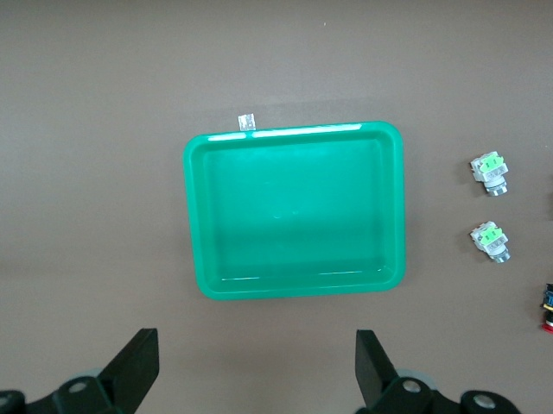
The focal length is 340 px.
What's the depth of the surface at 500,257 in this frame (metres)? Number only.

0.54

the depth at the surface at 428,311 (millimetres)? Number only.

568

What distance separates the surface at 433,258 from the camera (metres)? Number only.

0.55

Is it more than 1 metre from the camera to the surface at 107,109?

Nope.

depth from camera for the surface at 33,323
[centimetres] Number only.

59

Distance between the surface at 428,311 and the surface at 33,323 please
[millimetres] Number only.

694

